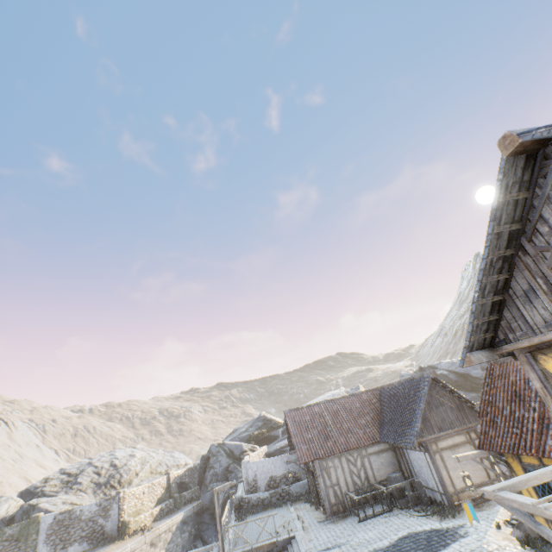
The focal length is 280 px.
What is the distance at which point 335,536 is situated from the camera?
13625mm

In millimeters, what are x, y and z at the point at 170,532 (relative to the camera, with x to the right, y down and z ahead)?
(-8859, 21514, 23141)

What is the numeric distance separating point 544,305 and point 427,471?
14.2 meters

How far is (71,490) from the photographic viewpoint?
28281 millimetres

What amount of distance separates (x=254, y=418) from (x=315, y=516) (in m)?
25.5

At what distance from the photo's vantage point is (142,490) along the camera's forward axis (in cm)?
2580

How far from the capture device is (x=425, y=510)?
44.3 feet

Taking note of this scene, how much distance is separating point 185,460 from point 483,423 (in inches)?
1524

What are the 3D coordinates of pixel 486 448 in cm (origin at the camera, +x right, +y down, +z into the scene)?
(799, 655, 1050)

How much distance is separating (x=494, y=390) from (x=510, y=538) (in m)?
5.11

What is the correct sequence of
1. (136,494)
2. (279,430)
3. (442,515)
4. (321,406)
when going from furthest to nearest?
1. (279,430)
2. (136,494)
3. (321,406)
4. (442,515)

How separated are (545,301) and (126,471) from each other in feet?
134

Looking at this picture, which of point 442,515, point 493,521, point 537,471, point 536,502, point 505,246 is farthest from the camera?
point 442,515

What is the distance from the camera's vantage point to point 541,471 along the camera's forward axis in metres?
7.45

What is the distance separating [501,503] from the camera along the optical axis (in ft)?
22.9

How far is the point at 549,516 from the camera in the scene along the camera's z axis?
5.78 m

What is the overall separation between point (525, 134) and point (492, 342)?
4.18 m

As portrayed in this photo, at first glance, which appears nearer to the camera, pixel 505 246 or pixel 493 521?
pixel 505 246

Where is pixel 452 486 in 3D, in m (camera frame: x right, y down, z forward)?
(8.66, 10.31, 13.55)

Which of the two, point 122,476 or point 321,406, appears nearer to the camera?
point 321,406

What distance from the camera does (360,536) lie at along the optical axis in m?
13.0

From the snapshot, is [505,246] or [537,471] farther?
[537,471]

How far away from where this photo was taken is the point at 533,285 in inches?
199
